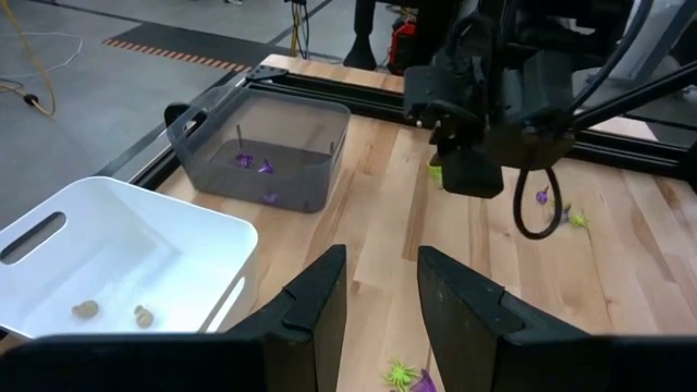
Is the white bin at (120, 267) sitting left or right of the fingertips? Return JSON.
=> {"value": "left"}
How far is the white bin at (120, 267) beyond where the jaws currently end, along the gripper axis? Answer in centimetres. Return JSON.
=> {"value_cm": 20.8}
